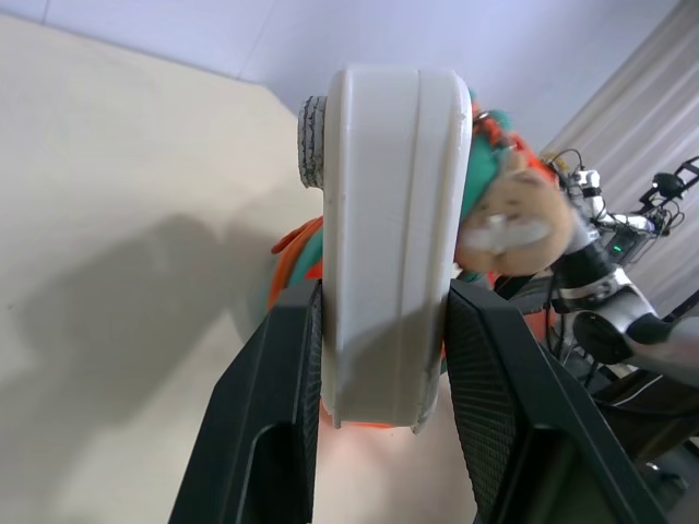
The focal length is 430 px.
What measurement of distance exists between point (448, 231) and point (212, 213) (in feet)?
1.139

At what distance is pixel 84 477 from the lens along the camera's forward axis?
0.653 ft

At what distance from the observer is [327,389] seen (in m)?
0.102

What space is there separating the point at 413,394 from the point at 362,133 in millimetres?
58

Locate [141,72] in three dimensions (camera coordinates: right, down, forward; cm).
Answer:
(-25.0, -23.0, 51.2)

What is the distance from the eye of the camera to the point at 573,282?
41.6 cm

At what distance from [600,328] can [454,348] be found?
16.25 inches

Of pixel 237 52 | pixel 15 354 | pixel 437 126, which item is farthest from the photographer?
pixel 237 52

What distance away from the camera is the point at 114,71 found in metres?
0.476

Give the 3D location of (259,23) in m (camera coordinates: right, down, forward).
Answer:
(-0.143, -0.383, 0.679)

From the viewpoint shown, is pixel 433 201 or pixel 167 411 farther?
pixel 167 411

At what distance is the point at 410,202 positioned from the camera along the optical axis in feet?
0.282

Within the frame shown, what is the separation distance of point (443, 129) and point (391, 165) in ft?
0.040

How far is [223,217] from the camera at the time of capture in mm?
405

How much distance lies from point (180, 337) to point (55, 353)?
0.236ft

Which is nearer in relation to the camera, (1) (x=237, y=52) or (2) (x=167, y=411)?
(2) (x=167, y=411)

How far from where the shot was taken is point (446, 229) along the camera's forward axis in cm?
8.7

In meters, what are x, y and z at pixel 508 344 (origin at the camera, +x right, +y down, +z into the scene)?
(0.026, 0.013, 0.069)

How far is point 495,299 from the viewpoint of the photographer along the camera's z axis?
8.3 centimetres

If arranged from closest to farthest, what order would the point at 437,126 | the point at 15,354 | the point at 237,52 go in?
the point at 437,126
the point at 15,354
the point at 237,52

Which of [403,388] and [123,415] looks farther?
[123,415]

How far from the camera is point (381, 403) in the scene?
0.100 m

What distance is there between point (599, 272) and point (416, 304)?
0.386 m
